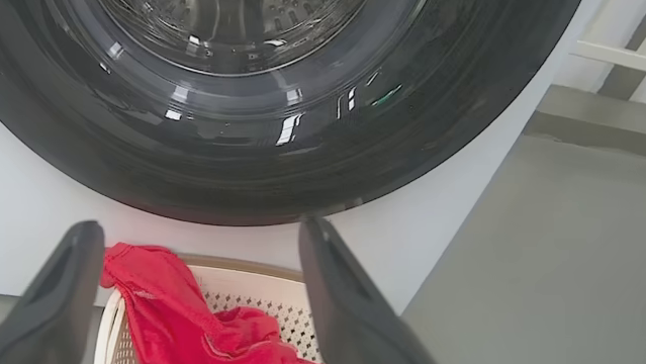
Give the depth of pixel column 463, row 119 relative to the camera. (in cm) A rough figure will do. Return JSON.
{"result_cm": 42}

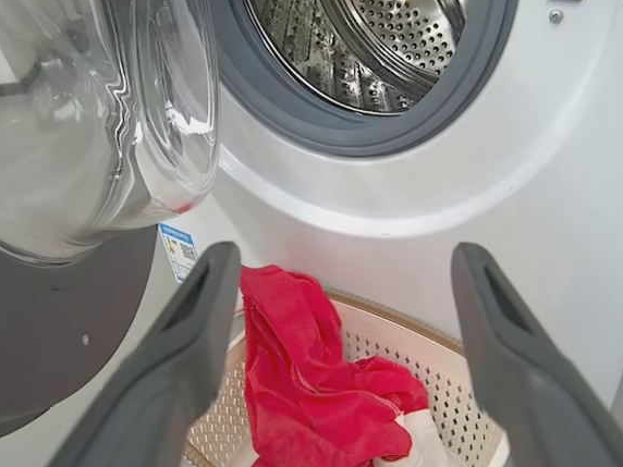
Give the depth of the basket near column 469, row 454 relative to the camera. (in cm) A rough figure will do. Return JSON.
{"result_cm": 51}

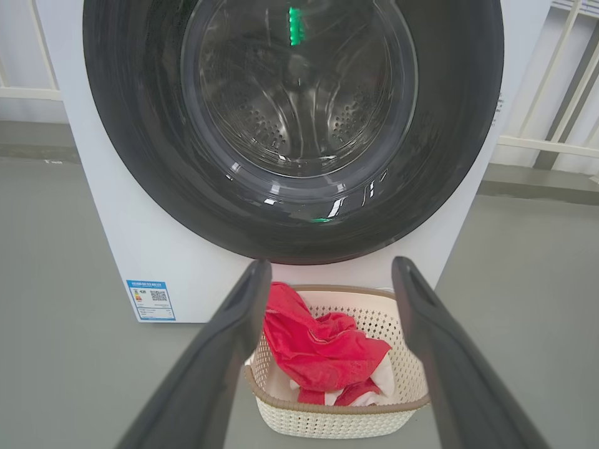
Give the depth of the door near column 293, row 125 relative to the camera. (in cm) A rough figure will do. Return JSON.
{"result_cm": 43}

